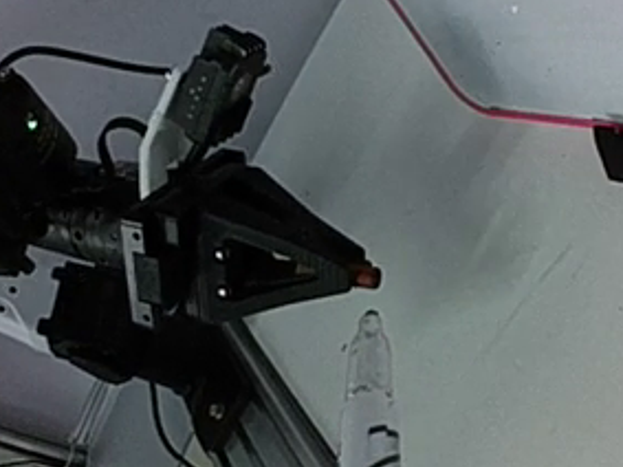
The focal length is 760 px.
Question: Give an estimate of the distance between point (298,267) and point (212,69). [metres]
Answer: about 0.104 m

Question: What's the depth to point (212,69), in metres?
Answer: about 0.338 m

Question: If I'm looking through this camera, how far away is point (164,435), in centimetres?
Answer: about 71.5 cm

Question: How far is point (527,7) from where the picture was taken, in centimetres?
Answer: about 34.3 cm

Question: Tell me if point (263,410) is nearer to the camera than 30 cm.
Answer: no

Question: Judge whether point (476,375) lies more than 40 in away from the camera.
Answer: no

